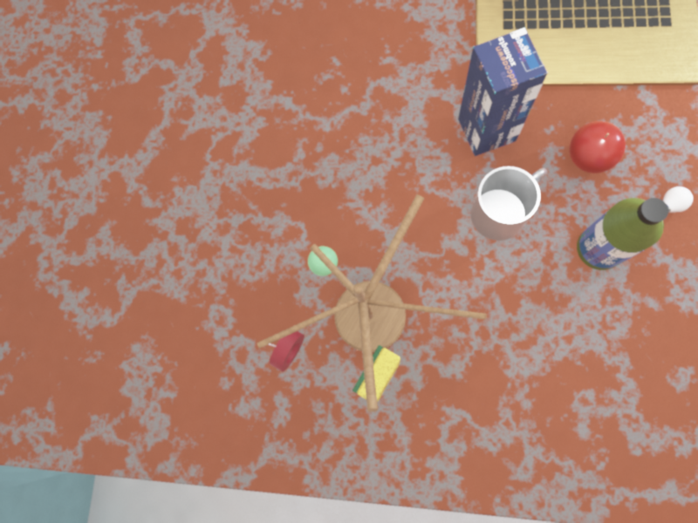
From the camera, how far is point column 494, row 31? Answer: Approx. 0.91 metres.
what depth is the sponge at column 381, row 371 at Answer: Approx. 0.64 metres.
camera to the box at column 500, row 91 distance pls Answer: Approx. 0.68 metres.
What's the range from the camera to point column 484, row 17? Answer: Approx. 0.91 metres.
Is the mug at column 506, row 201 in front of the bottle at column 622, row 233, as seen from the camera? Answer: No.
